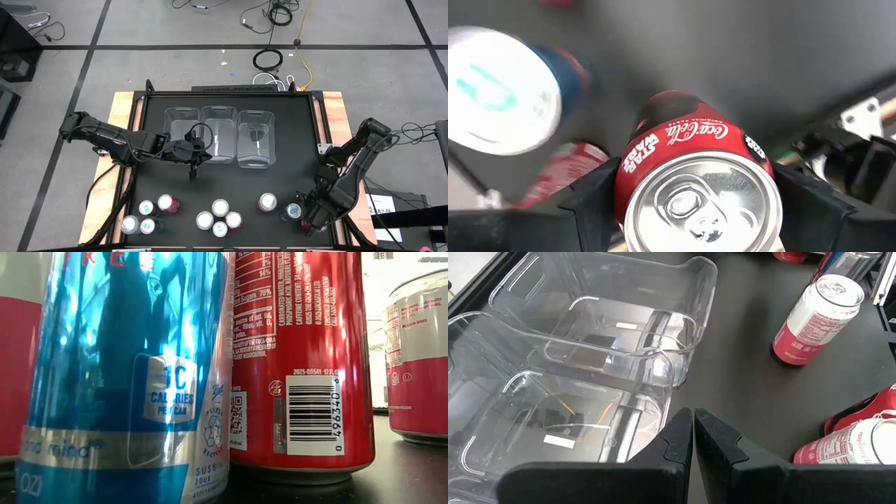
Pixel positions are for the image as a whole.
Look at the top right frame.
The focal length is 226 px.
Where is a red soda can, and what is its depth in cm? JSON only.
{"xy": [689, 151], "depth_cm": 7.5}
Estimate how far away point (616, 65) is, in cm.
23.4
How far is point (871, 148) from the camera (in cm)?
18.7
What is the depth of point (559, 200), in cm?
6.4
